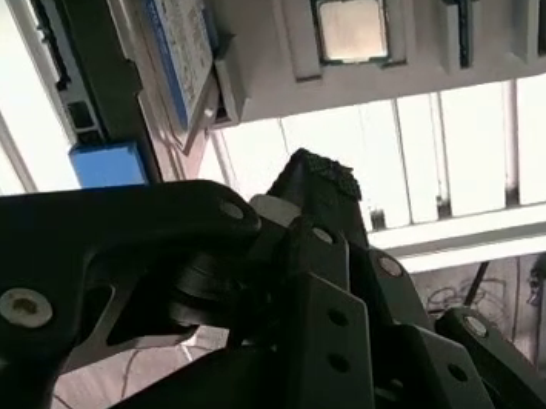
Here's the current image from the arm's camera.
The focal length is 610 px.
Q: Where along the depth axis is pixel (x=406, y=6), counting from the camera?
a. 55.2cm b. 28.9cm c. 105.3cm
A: b. 28.9cm
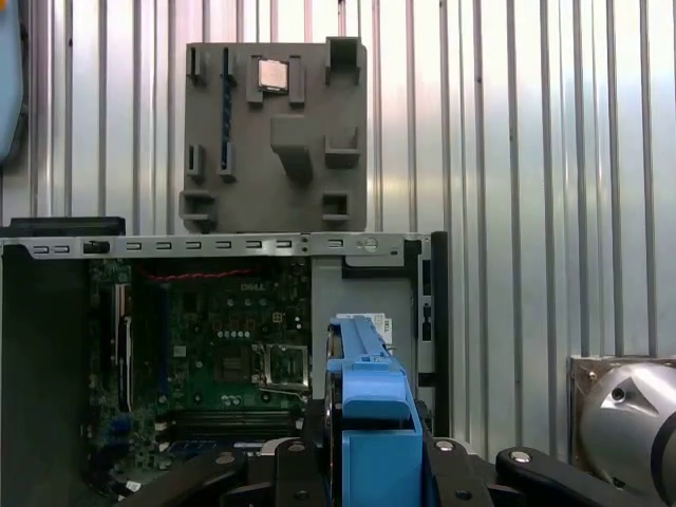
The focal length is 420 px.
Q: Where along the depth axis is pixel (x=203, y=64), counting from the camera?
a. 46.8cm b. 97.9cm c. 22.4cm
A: a. 46.8cm
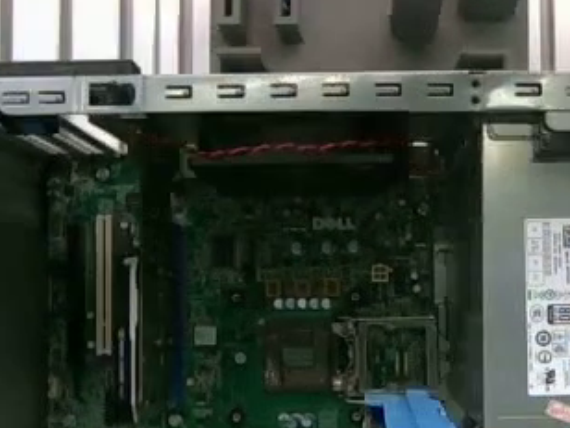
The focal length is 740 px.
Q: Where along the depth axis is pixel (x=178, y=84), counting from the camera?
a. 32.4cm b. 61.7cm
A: a. 32.4cm
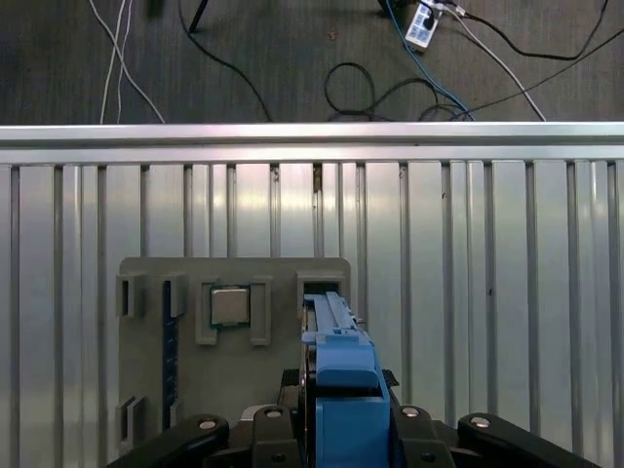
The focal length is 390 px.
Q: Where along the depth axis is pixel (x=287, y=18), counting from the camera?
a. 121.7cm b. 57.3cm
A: a. 121.7cm
